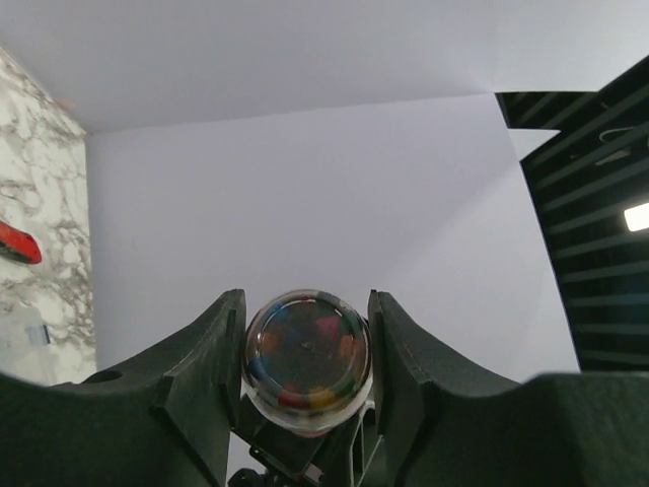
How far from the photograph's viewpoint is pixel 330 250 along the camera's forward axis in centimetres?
84.3

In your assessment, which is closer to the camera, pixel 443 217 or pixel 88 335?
pixel 88 335

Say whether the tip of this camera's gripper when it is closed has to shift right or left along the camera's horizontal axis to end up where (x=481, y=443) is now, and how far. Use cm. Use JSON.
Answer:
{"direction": "right", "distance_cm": 2.6}

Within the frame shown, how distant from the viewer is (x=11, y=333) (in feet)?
1.521

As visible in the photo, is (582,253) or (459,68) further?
(582,253)

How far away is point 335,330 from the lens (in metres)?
0.132

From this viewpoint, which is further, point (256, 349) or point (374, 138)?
point (374, 138)

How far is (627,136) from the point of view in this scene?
2421mm

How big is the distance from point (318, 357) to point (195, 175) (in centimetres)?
80.4

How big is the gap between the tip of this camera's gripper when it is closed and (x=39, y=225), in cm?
64.0

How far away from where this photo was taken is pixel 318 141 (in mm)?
900

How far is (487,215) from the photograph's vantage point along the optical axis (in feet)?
2.890

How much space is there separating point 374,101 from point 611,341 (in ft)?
8.887

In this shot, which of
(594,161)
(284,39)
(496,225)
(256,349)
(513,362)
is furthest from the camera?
(594,161)

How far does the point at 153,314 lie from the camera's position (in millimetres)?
781

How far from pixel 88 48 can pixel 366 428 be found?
27.01 inches

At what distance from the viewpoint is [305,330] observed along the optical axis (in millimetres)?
131

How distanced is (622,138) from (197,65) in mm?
2732

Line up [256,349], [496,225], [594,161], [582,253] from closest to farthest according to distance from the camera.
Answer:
[256,349] < [496,225] < [594,161] < [582,253]

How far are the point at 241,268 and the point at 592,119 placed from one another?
9.261 ft

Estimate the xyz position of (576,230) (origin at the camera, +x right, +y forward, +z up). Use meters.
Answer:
(1.794, 2.843, 0.127)

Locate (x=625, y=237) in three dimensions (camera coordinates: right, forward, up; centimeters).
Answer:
(189.4, 250.4, 6.7)

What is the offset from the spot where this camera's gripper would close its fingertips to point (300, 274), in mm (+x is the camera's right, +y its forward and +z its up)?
(-50, 679, -35)

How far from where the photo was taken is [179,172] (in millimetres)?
851

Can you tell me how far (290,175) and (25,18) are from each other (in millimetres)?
496

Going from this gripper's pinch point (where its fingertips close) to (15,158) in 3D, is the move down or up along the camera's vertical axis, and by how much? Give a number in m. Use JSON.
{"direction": "up", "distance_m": 0.150}

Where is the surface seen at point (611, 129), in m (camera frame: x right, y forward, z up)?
(1.824, 2.523, 0.764)
